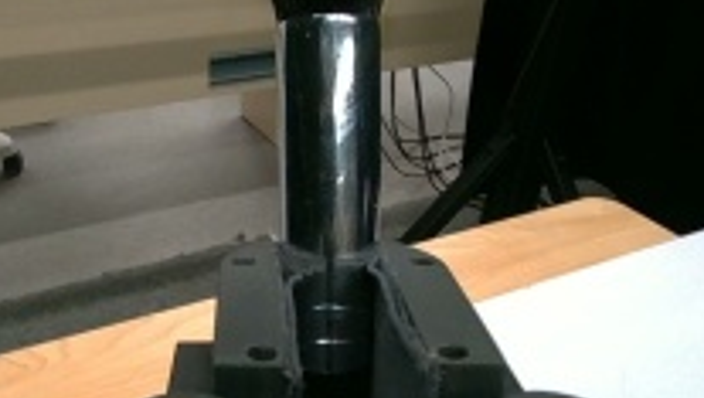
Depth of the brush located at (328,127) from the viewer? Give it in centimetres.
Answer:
8.3 centimetres
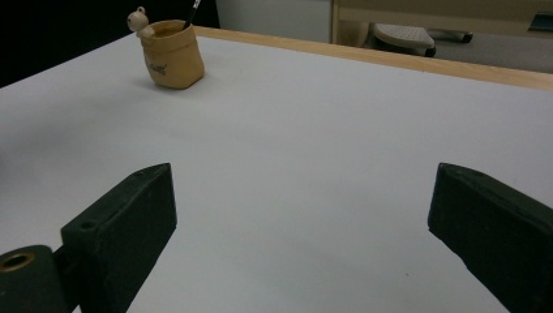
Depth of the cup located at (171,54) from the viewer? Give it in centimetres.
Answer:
38.1 centimetres
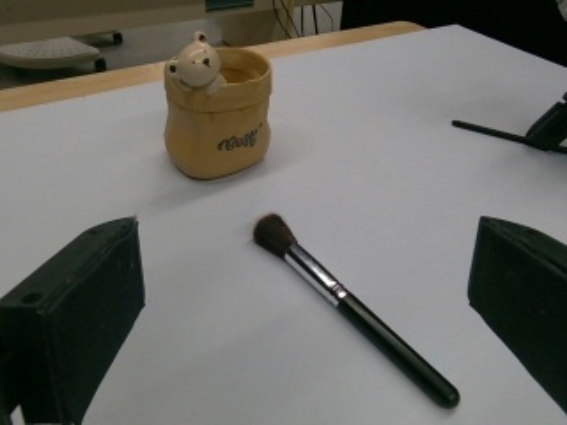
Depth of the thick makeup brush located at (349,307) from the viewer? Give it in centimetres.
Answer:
21.7 centimetres
